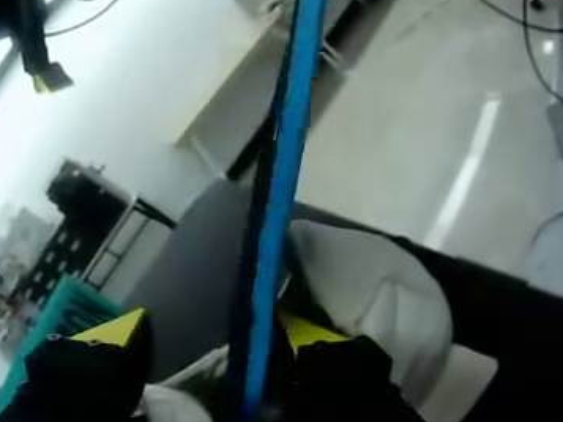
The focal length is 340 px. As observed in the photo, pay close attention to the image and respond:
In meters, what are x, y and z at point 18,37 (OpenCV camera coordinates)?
(-0.234, -0.161, 0.202)

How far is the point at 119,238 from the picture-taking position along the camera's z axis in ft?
9.15

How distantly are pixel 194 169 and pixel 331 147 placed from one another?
1359 mm

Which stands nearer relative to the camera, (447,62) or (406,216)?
(406,216)

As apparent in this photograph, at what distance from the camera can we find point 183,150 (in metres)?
2.85

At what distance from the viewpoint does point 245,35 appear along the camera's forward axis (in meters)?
2.88

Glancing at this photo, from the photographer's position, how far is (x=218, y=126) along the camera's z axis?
9.901 ft

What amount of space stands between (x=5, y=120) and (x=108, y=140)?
1.06 m

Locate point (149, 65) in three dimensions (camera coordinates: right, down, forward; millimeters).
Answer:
(-1140, -1304, 2587)

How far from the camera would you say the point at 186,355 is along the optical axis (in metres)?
0.35

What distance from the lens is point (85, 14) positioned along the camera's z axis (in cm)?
226.7

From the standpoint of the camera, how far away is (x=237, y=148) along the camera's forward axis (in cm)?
313.1

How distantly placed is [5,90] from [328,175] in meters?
2.88

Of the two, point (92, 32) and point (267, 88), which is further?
point (267, 88)

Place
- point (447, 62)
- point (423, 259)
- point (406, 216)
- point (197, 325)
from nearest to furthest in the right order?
point (423, 259) → point (197, 325) → point (406, 216) → point (447, 62)

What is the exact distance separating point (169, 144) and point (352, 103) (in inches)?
63.22

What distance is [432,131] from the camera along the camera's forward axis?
145.6cm

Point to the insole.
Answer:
[275, 178]
